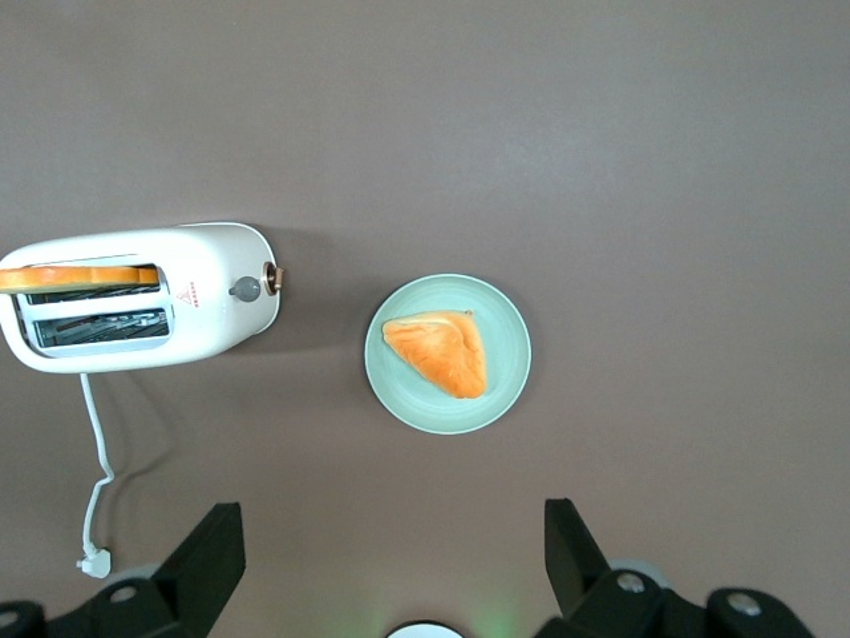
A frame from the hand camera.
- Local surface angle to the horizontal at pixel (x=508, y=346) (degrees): 10 degrees
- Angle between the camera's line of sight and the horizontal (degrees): 79 degrees
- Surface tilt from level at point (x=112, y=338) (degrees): 32 degrees
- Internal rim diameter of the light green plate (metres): 0.188 meters
